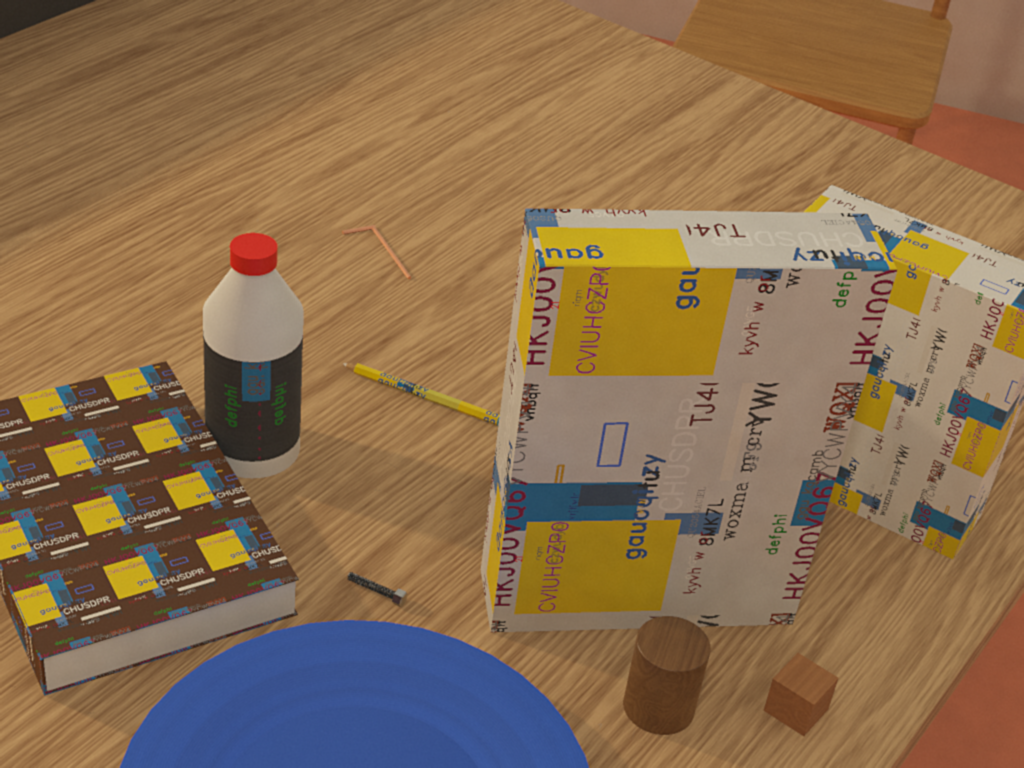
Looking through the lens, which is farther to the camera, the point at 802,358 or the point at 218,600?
the point at 218,600

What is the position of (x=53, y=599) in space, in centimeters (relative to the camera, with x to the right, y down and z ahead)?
(-27.2, 12.8, 98.8)

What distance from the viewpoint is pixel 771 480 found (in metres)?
0.99

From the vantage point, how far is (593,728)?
99.3cm

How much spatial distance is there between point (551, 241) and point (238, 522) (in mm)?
303

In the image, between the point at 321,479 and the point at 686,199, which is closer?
the point at 321,479

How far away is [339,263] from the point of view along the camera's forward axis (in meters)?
1.34

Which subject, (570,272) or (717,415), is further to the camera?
(717,415)

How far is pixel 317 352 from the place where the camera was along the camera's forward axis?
1251mm

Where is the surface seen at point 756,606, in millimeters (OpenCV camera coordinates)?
(156, 142, 1061)

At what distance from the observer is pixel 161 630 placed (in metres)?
0.99

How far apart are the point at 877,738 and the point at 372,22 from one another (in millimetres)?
961

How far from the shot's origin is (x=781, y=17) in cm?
290.9

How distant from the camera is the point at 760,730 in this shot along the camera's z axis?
100.5 centimetres

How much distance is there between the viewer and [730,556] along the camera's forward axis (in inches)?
40.51

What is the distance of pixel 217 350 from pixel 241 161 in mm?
416

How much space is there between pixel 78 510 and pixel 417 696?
249mm
